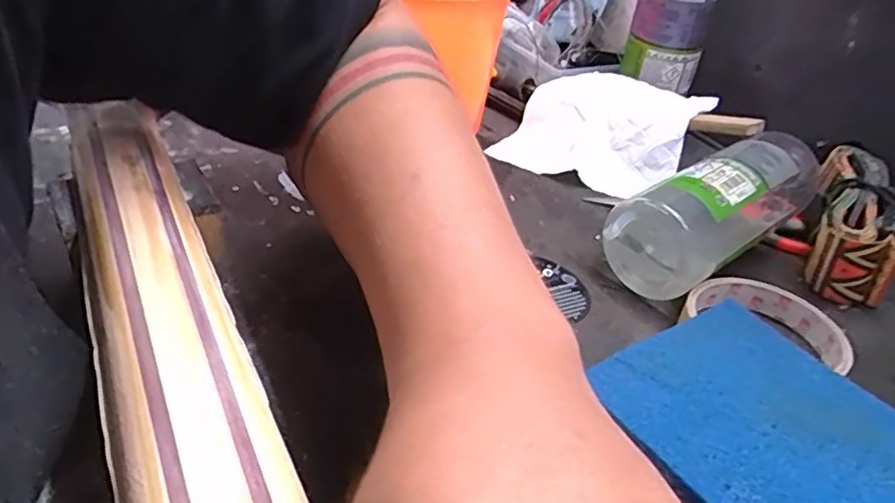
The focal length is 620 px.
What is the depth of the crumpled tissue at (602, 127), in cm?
51.7
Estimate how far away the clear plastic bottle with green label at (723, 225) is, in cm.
40.1
